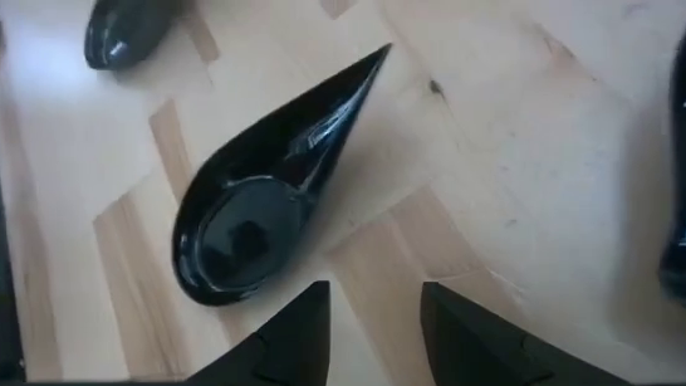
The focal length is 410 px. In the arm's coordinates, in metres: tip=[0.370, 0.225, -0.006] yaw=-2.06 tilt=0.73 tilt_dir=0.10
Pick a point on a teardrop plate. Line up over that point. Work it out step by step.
Teardrop plate: pixel (259, 185)
Going straight down, the gripper lands at: (377, 297)
Error right in the picture ≈ -0.022 m
Error up in the picture ≈ 0.028 m
Picture right, in the arm's axes = (cos(yaw), sin(yaw)) = (cos(-2.06), sin(-2.06)) = (-0.470, -0.883)
Picture up, in the arm's axes = (-sin(yaw), cos(yaw)) = (0.883, -0.470)
Move = error right × picture right + error up × picture up = -0.022 × (-0.470, -0.883) + 0.028 × (0.883, -0.470) = (0.035, 0.006) m
Goal = tip + move = (0.370, 0.225) + (0.035, 0.006) = (0.405, 0.231) m
Length of the move = √(0.035² + 0.006²) = 0.036 m
Lined up to begin with (within 0.02 m)? 0.036 ≥ 0.02, so no
